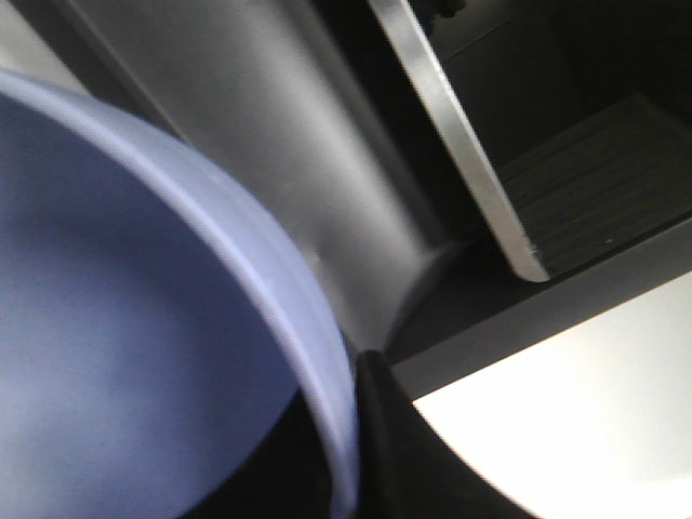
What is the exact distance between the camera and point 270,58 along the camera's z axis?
0.953 feet

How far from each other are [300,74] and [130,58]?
0.09m

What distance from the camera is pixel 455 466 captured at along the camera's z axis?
7.2 cm

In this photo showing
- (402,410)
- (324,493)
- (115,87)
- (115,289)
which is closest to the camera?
(324,493)

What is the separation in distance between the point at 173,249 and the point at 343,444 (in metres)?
0.09

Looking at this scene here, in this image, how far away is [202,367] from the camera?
0.511 feet

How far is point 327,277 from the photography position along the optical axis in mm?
330

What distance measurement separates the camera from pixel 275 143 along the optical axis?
0.30 metres

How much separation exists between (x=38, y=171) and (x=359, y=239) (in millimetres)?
218

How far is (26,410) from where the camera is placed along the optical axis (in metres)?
0.16

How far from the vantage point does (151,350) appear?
0.16m

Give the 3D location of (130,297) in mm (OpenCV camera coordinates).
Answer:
(-66, 15, 160)

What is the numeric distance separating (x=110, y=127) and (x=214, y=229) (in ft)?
0.08

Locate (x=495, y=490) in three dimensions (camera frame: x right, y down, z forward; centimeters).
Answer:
(1.8, 3.0, 6.7)

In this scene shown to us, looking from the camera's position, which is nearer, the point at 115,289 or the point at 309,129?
the point at 115,289

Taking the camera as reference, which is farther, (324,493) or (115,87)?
(115,87)

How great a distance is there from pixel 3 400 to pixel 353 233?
0.21 meters

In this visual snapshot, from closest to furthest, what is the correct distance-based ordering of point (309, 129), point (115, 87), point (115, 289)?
point (115, 289), point (115, 87), point (309, 129)

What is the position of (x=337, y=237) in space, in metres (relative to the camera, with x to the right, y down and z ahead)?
(-0.008, -0.007, 0.331)

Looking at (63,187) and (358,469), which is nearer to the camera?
(358,469)

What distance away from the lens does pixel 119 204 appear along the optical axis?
139 millimetres

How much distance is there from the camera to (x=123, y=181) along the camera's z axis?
0.13m
